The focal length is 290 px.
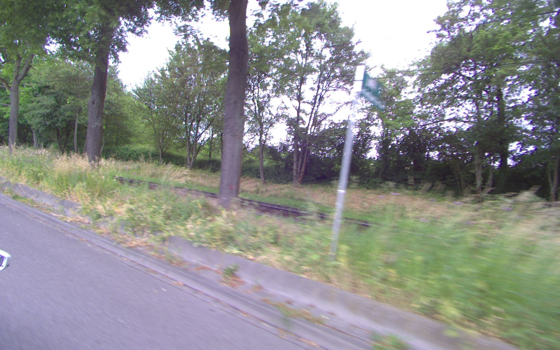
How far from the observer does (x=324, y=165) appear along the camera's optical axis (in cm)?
2365

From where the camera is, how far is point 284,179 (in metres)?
24.1

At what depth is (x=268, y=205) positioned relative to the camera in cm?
1775

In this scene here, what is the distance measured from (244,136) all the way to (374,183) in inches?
613

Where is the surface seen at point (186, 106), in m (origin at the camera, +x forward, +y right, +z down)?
(25.70, -8.47, -6.61)

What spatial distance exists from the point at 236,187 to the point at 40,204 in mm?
4761

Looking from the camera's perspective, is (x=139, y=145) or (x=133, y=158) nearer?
(x=133, y=158)

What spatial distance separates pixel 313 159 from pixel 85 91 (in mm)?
28702

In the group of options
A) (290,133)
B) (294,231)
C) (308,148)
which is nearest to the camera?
(294,231)

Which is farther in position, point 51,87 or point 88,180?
point 51,87

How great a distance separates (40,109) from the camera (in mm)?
36101

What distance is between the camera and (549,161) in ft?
48.9

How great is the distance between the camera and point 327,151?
22.6m

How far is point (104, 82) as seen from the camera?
479 inches

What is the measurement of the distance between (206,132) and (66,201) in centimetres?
2357

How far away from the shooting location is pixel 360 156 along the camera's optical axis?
2154cm

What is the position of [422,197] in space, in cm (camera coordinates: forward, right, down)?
(1871, 920, 93)

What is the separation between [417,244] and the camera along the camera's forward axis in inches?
131

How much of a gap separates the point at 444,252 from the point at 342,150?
1798 cm

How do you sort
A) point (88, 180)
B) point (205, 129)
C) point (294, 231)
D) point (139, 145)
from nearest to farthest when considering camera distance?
point (294, 231), point (88, 180), point (205, 129), point (139, 145)

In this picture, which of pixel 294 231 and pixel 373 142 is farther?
pixel 373 142

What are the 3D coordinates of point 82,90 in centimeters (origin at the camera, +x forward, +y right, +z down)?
(3332, -2304, -1024)

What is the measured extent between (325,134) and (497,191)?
1119 cm
